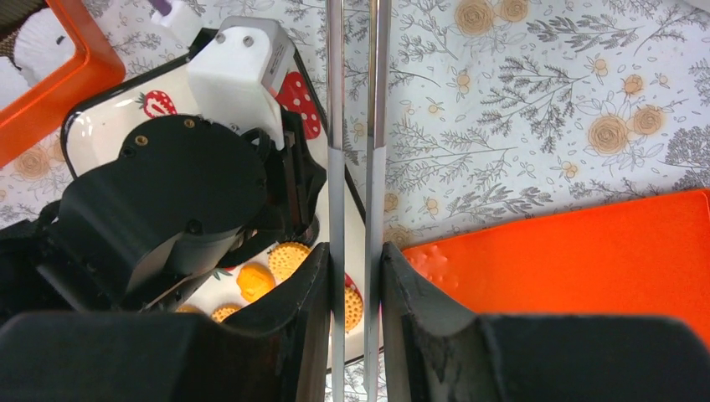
> Pick the farther one: the point at 618,48 or the point at 154,172.
the point at 618,48
> Of the two, the point at 686,198 and the point at 109,243, which one is farther back?
the point at 686,198
> Camera distance of the point at 519,219 (mm)?
372 mm
